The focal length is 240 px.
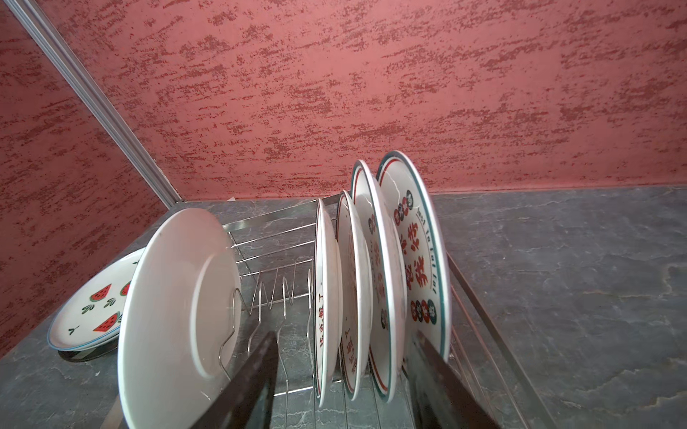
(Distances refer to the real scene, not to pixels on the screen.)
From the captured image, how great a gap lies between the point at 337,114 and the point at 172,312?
38.1 centimetres

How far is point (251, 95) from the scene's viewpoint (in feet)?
1.570

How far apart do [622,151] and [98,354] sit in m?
0.838

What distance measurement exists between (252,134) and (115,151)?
0.409 metres

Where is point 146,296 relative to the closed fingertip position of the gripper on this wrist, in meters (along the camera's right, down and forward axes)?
(-0.134, 0.007, 0.075)

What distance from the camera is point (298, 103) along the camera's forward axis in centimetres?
46.1

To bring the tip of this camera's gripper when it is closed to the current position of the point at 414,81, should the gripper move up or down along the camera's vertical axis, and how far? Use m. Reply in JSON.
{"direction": "up", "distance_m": 0.240}

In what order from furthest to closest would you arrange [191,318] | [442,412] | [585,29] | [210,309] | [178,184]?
[178,184] → [585,29] → [210,309] → [191,318] → [442,412]

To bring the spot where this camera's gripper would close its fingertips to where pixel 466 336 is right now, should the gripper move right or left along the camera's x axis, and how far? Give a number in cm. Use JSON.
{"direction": "right", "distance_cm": 14.7}

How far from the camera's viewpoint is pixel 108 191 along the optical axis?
24.52 inches

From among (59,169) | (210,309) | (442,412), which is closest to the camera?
(442,412)

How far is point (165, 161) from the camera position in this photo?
2.237ft

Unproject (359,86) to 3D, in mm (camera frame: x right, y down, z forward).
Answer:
(35, -195, 411)

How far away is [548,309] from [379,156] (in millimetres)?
333

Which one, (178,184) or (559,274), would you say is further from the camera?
(178,184)

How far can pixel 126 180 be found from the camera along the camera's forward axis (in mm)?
659

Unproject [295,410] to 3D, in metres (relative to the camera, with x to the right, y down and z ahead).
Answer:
(-0.048, 0.206, 0.263)

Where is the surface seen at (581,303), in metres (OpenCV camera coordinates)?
(0.274, 0.100, 0.273)

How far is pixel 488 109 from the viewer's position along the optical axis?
0.382 metres

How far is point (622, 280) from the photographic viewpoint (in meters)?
0.279

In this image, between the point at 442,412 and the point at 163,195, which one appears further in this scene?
the point at 163,195

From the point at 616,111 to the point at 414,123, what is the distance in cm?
27.5

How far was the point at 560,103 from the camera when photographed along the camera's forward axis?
1.159ft

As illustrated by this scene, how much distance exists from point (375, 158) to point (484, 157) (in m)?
0.195

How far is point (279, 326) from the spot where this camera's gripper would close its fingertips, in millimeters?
284

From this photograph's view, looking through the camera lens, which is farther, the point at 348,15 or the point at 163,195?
the point at 163,195

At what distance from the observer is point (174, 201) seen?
2.487 ft
